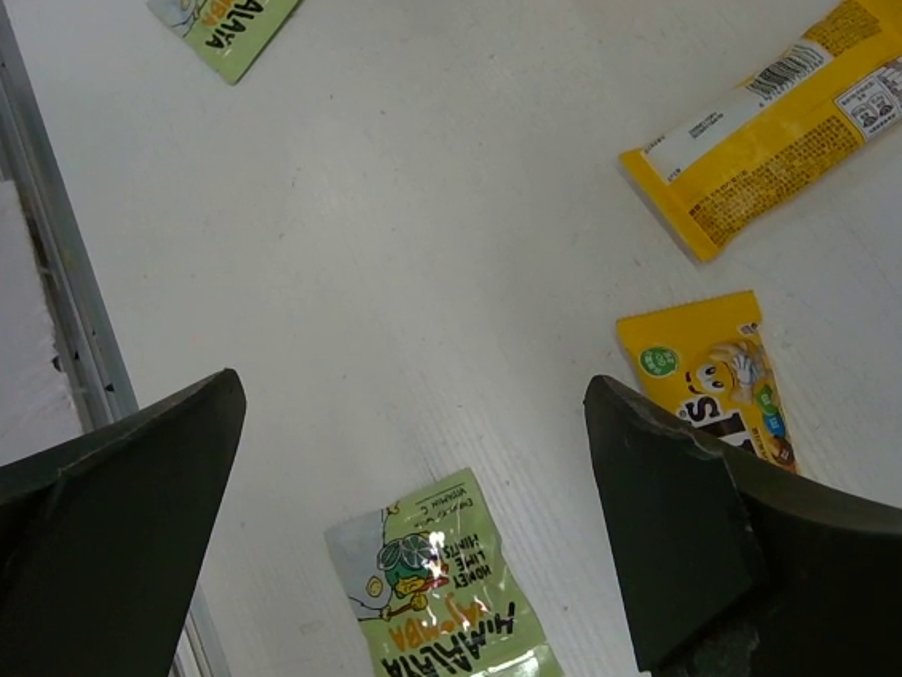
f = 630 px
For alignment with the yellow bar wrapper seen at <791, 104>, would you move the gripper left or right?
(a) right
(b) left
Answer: a
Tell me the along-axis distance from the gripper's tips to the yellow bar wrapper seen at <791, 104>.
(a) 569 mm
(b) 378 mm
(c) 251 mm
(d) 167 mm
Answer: d
